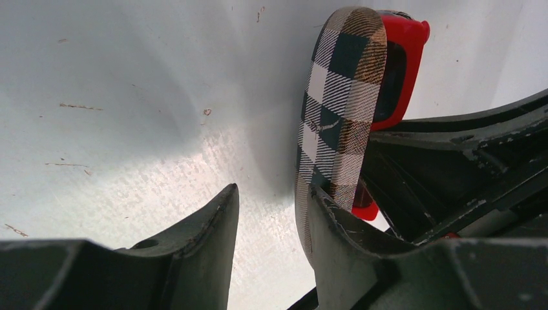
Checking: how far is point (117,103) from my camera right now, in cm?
12.8cm from the camera.
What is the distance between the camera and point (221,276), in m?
0.096m or so.
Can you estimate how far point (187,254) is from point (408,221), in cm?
About 13.8cm apart.
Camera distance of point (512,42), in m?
Looks like 0.307m.
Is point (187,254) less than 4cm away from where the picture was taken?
no
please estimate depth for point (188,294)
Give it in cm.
That's 6.2cm.
